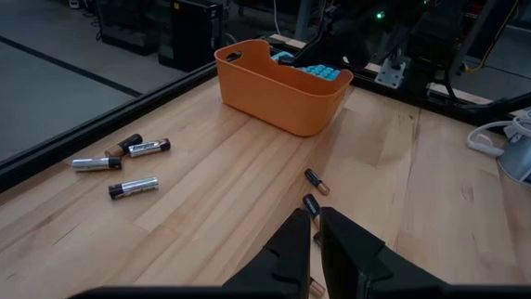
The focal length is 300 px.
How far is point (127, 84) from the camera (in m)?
2.17
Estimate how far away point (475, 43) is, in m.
3.31
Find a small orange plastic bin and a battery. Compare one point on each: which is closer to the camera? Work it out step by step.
Small orange plastic bin: pixel (286, 97), depth ≈ 42.9 cm
Battery: pixel (123, 189), depth ≈ 31.7 cm
Comparison: 31.7 < 42.9
Closer: battery
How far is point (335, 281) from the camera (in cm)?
8.4
